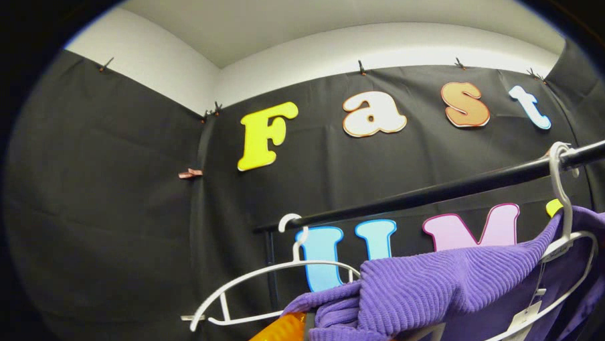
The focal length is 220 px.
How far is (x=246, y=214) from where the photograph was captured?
79.2 cm

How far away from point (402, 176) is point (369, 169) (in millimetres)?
111

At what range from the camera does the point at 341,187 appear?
0.69 metres

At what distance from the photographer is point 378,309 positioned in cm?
7.4

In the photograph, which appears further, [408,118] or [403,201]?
[408,118]

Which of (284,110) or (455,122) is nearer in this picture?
(455,122)

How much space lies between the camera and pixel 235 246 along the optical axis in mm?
759

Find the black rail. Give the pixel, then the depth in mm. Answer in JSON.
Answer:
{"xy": [468, 188], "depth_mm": 151}

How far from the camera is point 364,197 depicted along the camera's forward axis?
647 millimetres

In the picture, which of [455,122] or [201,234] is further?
[201,234]

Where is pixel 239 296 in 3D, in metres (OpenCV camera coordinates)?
(-0.260, 0.541, 0.671)

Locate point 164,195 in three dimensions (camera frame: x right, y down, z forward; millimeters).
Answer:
(-610, 100, 799)

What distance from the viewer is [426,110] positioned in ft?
2.23

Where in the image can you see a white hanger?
(566, 216)

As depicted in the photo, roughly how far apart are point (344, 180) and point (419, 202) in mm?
506

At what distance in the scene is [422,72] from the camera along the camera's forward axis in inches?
29.97

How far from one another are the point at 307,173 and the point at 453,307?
69.7 centimetres

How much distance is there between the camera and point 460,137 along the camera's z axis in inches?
23.17

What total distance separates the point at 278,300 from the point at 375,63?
1.17 meters
